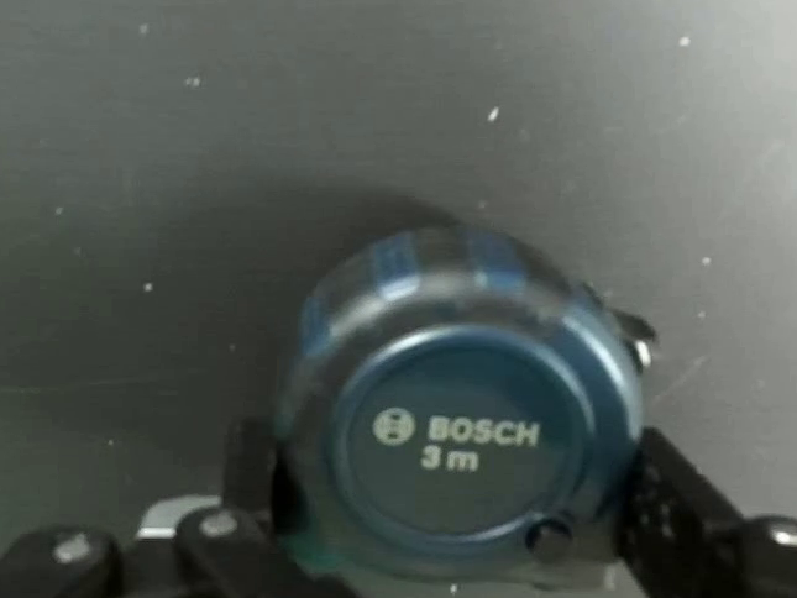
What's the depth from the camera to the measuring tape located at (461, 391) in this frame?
It's about 14.2 centimeters away.
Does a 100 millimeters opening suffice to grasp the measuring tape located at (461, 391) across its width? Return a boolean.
True
